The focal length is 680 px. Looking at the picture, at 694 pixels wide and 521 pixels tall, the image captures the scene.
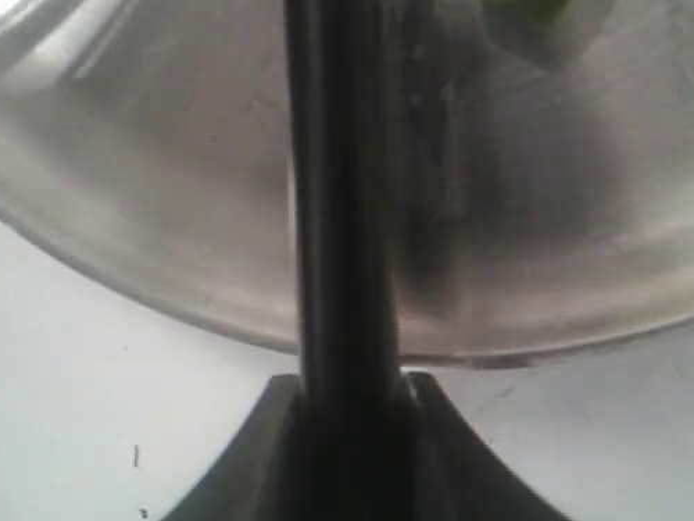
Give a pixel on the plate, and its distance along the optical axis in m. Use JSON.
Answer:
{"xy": [103, 232], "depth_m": 0.161}

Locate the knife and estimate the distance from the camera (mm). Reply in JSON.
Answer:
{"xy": [336, 207], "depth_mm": 101}

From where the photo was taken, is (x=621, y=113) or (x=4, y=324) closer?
(x=621, y=113)

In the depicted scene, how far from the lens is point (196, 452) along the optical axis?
18.2cm

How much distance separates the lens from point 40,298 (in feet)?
0.567

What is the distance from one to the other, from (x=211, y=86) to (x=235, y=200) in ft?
0.081

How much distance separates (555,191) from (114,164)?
95 mm

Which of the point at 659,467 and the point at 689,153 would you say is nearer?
the point at 689,153

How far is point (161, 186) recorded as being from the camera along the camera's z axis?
0.152 m

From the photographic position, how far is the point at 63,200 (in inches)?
6.29

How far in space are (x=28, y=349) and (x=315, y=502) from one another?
5.04 inches

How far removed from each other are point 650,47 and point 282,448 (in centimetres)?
9.7

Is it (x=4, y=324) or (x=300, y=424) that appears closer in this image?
(x=300, y=424)

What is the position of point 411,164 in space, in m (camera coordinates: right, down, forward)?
(0.013, -0.020, 0.140)

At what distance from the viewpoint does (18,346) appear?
0.180 metres

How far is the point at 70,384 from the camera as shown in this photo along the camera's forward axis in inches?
7.15

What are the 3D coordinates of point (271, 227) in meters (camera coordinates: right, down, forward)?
(-0.017, -0.007, 0.150)

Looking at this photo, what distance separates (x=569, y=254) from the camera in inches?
5.60

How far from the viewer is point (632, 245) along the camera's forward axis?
0.457ft
